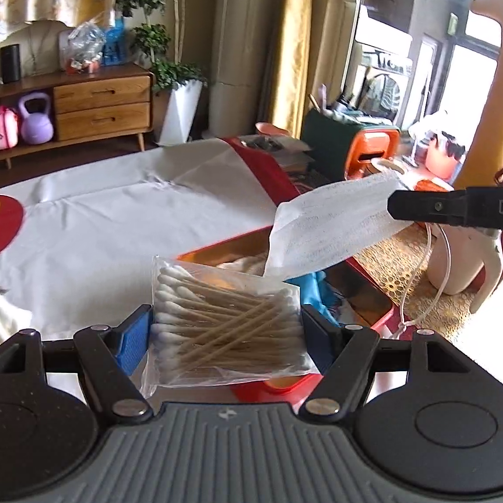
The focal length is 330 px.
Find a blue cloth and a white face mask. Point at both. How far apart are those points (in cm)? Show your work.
Blue cloth: pixel (316, 293), depth: about 30.7 cm
White face mask: pixel (328, 223), depth: about 17.0 cm
Gap in the image plane: about 7.2 cm
Depth gap = 30.7 - 17.0 = 13.7 cm
Straight-line distance = sqrt(gap in the image plane^2 + depth gap^2) = sqrt(7.2^2 + 13.7^2) = 15.5 cm
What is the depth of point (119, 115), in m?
1.492
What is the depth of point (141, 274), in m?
0.387
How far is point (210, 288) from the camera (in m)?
0.133
